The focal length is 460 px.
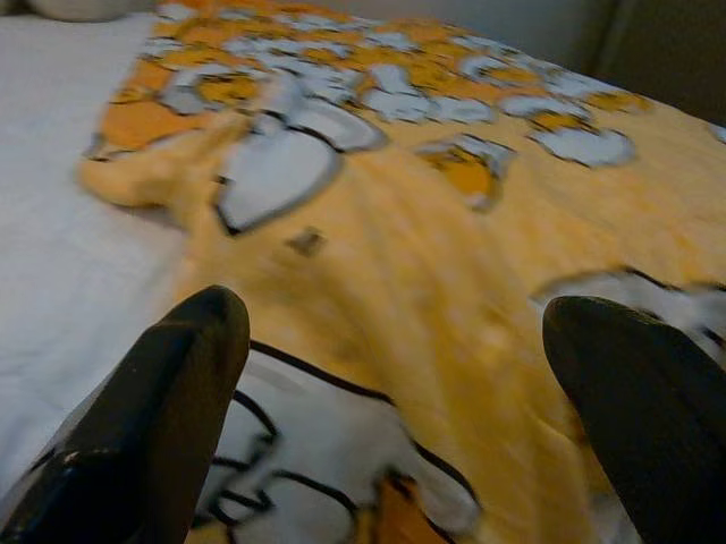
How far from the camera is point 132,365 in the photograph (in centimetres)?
6.7

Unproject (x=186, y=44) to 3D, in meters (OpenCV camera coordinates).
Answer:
(-0.320, -0.410, 0.834)

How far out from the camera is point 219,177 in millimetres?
321

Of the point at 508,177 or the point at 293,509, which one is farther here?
the point at 508,177

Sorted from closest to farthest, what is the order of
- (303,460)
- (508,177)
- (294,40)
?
(303,460)
(508,177)
(294,40)

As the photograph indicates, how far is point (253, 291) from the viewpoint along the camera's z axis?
300mm

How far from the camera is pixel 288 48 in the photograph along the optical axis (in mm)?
854

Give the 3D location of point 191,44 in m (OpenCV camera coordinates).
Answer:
(-0.312, -0.411, 0.835)

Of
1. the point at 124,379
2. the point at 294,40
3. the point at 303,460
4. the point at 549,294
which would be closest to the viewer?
the point at 124,379

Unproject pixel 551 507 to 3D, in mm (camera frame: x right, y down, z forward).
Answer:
(133, 167, 324)

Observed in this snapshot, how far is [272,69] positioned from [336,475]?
633 millimetres

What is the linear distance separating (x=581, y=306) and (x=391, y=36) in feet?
3.426

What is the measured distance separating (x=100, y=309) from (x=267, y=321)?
0.118 m

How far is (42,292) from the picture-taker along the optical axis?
317mm

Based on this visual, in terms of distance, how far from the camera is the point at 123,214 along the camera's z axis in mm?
386

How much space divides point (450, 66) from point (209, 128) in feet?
2.017

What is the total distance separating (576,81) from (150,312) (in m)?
0.811

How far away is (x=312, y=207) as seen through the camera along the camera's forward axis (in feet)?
1.010

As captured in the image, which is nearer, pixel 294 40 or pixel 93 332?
pixel 93 332

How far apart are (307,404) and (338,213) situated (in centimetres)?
12.6

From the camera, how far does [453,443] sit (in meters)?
0.304

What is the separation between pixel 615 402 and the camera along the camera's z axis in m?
0.080

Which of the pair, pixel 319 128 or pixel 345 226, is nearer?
pixel 345 226
